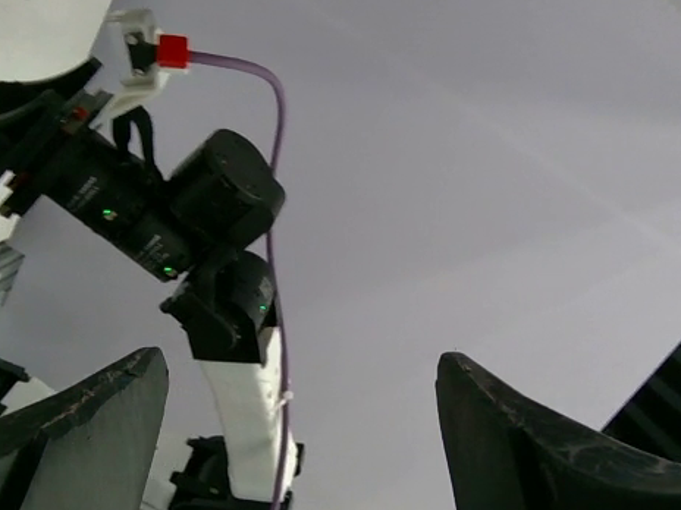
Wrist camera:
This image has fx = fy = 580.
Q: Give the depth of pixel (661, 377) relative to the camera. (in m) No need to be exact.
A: 2.34 meters.
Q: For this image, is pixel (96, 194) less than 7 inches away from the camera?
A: No.
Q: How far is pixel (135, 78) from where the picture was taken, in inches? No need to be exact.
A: 14 inches.
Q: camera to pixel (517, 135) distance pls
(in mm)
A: 810 millimeters.
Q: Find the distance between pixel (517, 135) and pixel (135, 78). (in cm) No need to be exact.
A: 58 centimeters.
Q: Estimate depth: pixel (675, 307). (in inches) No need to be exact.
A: 35 inches.
